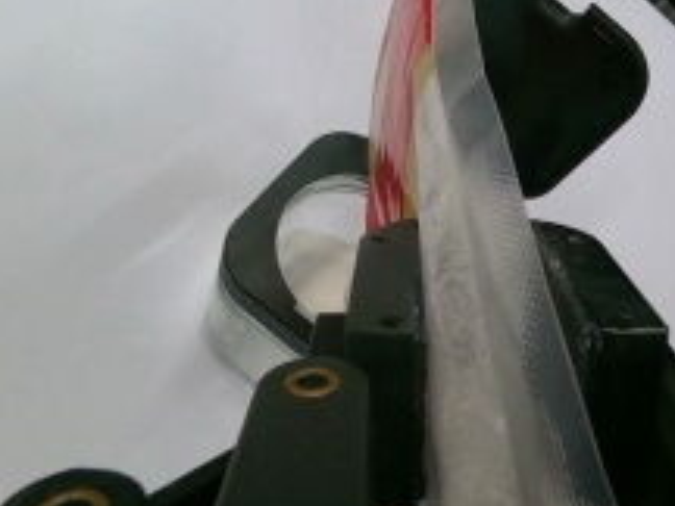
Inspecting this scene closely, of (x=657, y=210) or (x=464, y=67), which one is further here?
(x=657, y=210)

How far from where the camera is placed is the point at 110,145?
0.305 m

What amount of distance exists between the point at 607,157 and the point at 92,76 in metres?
0.270

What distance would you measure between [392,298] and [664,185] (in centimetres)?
34.4

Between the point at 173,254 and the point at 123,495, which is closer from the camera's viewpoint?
the point at 123,495

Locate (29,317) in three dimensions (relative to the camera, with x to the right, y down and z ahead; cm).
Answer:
(-11.7, 2.5, 27.1)

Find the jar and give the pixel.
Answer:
(310, 245)

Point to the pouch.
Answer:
(454,192)

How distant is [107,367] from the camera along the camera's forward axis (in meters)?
0.271

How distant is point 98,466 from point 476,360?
214 mm

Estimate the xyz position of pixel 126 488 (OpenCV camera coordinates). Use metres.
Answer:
(-0.019, 0.022, 0.065)

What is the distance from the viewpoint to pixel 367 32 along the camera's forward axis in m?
0.363

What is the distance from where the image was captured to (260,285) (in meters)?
0.210

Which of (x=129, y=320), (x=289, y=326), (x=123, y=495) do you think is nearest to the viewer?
(x=123, y=495)

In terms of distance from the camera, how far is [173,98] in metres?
0.321

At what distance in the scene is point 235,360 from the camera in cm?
26.1

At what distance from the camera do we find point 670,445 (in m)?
0.070

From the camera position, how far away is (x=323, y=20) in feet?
1.178

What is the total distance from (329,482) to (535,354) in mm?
32
